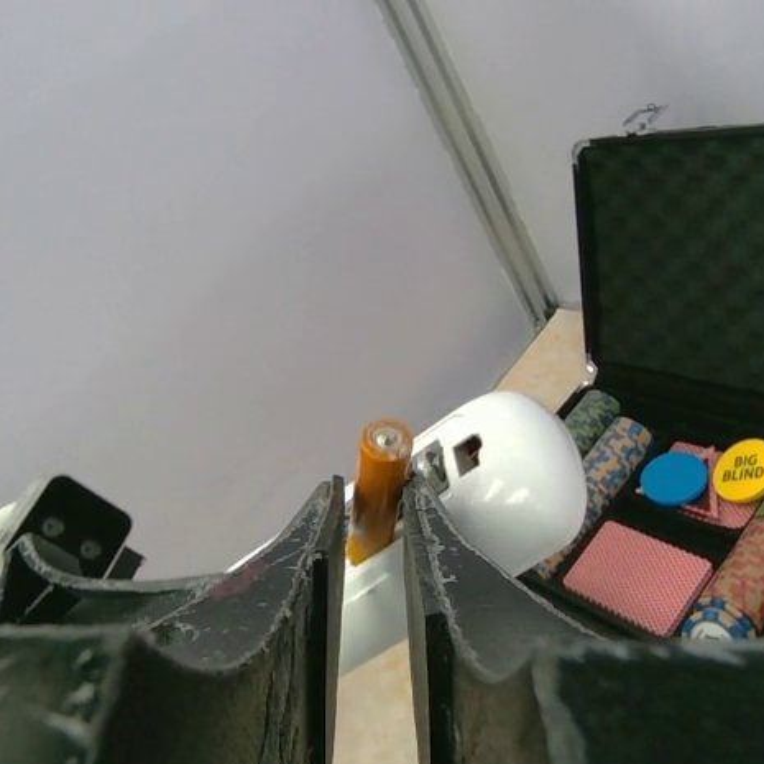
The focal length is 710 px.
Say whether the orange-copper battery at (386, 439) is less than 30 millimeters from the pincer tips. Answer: yes
